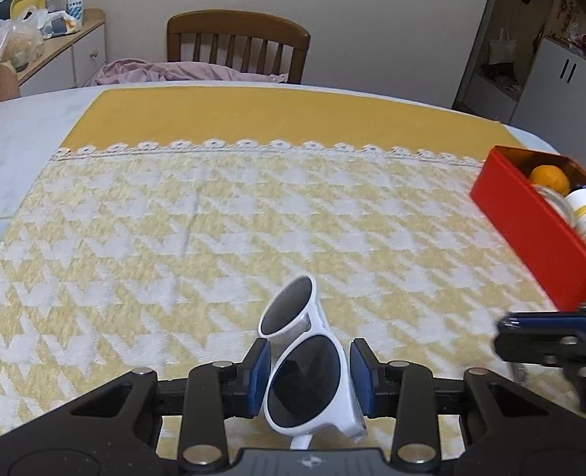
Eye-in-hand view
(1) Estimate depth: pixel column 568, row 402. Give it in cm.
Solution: Around 19 centimeters.
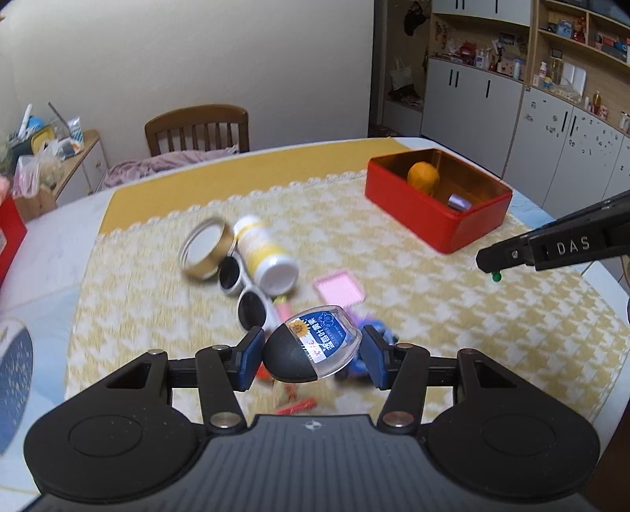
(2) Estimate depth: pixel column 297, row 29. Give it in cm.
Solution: Around 97 centimeters.
